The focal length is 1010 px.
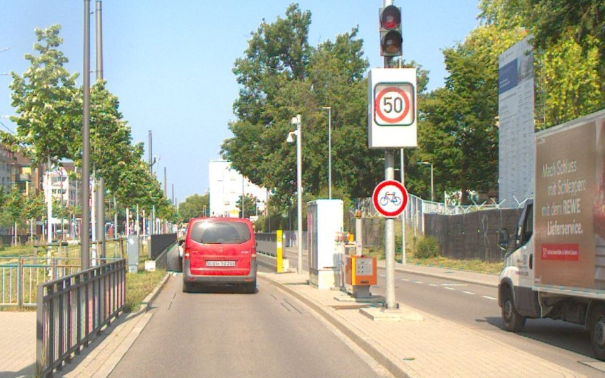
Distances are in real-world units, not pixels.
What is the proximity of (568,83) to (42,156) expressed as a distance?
134 feet

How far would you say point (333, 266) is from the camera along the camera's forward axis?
2557 centimetres

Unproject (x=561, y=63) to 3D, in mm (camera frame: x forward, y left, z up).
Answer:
(57678, -14323, 6629)

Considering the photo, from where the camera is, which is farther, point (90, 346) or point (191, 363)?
point (90, 346)

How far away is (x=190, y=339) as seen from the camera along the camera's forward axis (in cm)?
1408

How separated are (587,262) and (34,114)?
12.4m

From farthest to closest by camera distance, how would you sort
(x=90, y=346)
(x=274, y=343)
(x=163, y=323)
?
(x=163, y=323), (x=274, y=343), (x=90, y=346)

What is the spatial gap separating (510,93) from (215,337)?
32984mm

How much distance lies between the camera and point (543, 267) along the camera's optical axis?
48.3ft

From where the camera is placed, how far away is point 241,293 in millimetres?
25435

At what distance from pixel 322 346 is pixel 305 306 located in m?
6.91

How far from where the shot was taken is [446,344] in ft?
41.9

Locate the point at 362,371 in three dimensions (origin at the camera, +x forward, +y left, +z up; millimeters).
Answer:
(11250, -664, -1931)

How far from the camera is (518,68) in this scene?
44.2 metres

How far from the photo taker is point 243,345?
44.5 feet

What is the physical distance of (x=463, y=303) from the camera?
22727mm

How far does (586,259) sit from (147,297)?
10.6 m

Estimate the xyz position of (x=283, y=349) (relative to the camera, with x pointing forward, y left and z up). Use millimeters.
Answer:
(13128, 247, -1994)

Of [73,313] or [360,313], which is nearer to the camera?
[73,313]

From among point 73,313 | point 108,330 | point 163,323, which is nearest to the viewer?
point 73,313

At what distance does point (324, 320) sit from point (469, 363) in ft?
21.9

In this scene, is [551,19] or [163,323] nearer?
[163,323]

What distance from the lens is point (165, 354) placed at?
1240 cm
